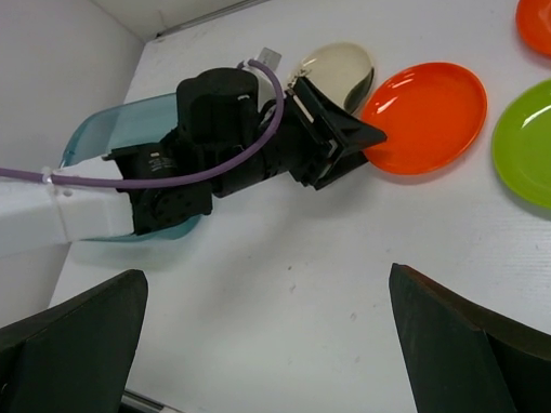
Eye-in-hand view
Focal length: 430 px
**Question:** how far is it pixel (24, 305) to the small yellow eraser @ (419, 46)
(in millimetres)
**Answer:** no small yellow eraser in this image

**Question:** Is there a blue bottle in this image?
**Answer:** no

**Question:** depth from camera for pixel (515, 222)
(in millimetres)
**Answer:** 412 mm

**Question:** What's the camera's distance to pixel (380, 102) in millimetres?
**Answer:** 546 mm

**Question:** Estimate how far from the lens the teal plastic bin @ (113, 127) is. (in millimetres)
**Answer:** 829 mm

